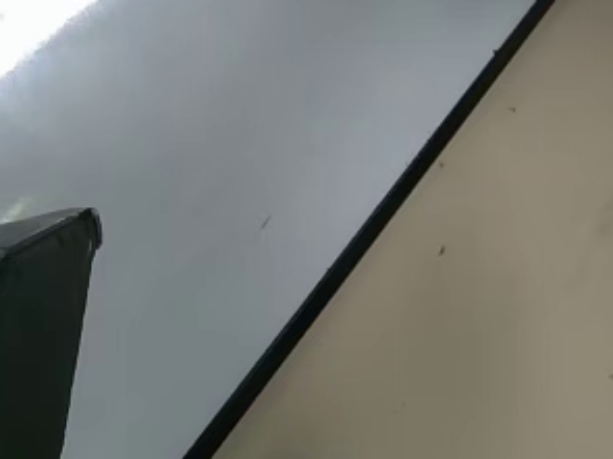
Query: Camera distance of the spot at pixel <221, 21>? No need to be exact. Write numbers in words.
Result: Seventeen centimetres
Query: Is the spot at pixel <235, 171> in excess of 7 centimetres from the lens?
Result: Yes
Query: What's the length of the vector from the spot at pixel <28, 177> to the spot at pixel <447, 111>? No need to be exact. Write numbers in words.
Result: Ten centimetres
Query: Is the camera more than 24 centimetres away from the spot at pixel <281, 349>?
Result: No
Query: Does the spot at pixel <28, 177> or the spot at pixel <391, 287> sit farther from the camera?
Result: The spot at pixel <391, 287>
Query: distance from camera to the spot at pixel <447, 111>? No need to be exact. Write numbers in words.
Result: Twenty centimetres
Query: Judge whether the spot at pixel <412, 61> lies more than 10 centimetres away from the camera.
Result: Yes
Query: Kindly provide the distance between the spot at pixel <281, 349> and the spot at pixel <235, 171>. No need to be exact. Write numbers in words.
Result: Four centimetres
